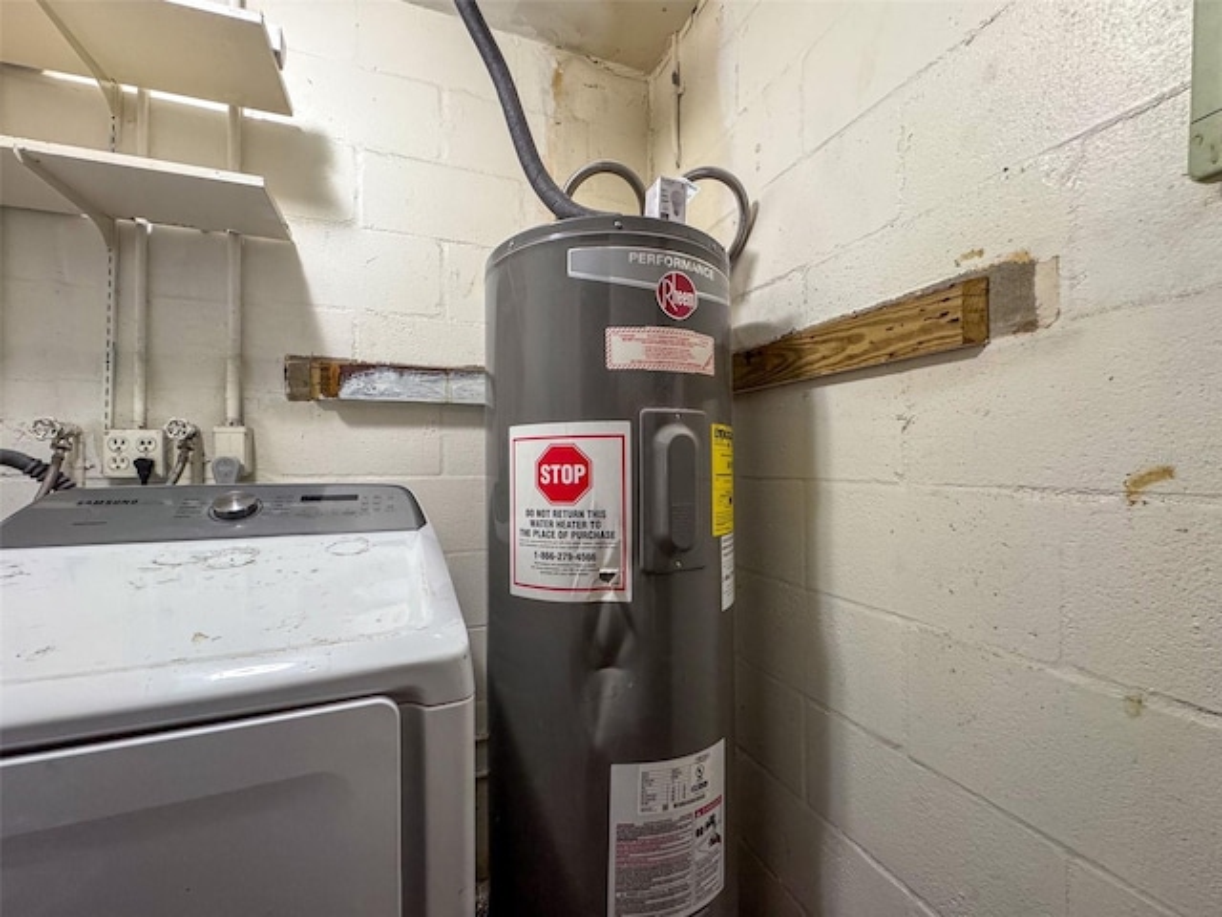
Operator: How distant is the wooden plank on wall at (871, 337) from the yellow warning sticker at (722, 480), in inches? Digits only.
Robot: 11.8
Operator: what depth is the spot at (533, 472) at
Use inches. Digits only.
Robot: 37.7
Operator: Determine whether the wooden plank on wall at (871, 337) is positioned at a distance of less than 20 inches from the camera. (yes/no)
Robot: No
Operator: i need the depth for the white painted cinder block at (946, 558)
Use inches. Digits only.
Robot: 35.2
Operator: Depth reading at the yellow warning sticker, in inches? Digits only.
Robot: 40.1
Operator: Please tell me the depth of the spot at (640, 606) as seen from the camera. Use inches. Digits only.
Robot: 37.0
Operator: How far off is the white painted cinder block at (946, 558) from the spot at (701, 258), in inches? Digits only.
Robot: 21.1
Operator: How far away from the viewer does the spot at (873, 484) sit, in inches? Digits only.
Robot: 39.5
